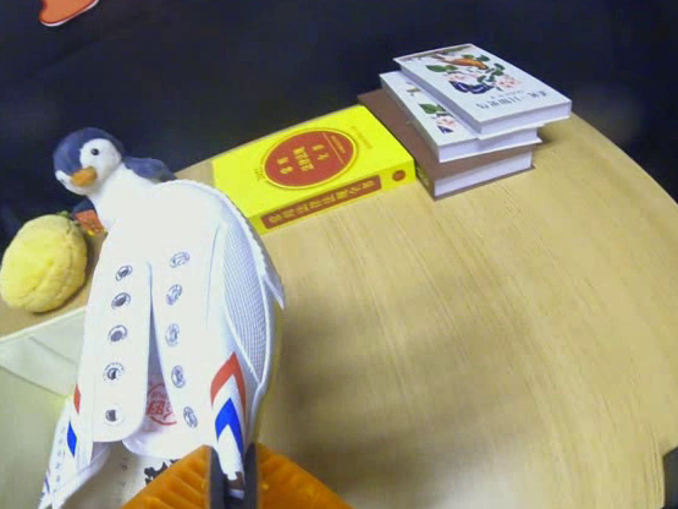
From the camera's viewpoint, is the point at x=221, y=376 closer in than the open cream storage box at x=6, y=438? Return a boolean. True
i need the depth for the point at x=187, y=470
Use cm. 10.2 cm
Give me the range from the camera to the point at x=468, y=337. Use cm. 36.2 cm
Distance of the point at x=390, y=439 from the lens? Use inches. 12.1 in
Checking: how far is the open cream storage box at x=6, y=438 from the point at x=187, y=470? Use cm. 33.9 cm
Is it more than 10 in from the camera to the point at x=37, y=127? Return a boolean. True
